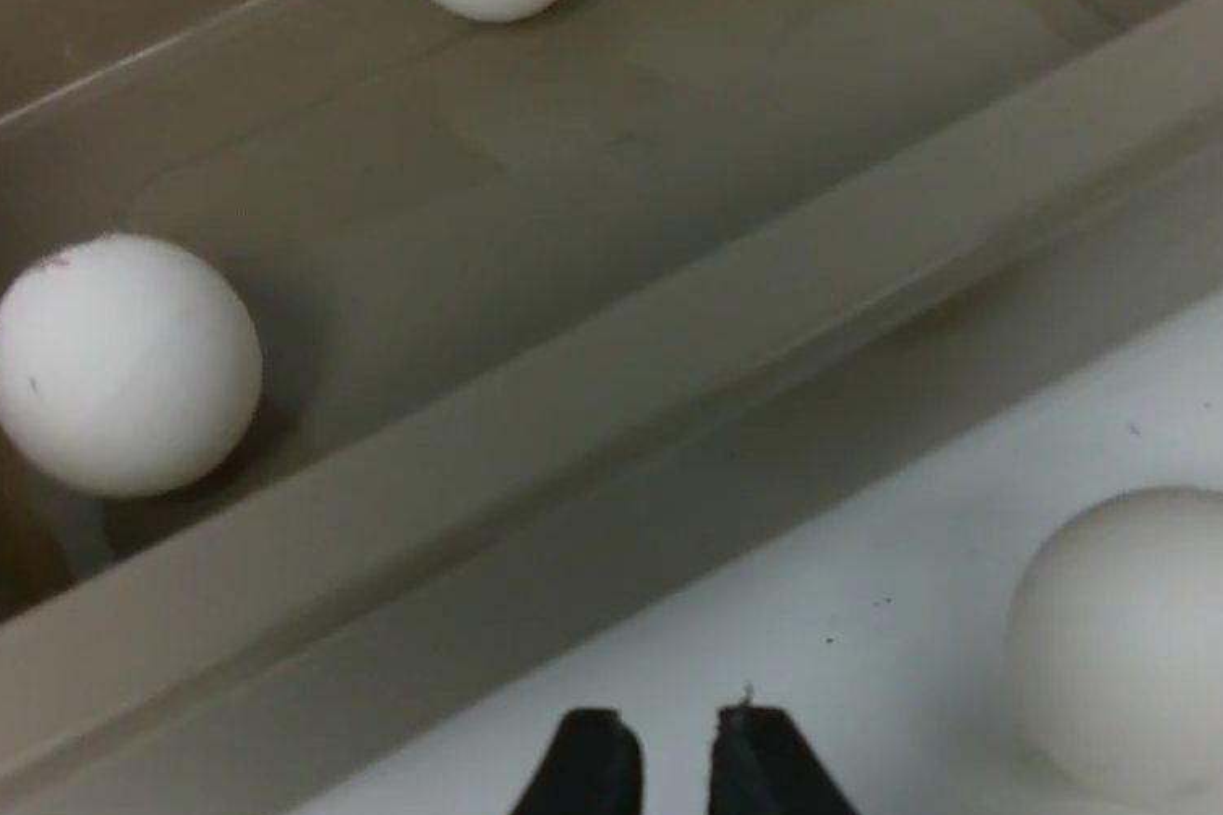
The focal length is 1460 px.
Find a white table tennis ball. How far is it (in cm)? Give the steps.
Location: (1180, 611)
Edges: (1183, 490), (1183, 812)
Size in pixels = 812 - 490 = 322 px
Physical size ~ 3.8 cm
Depth = focal length * physical size / size in pixels = 1460 * 3.8 / 322 = 17.2 cm
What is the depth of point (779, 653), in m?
0.213
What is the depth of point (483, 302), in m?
0.254
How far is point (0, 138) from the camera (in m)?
0.296
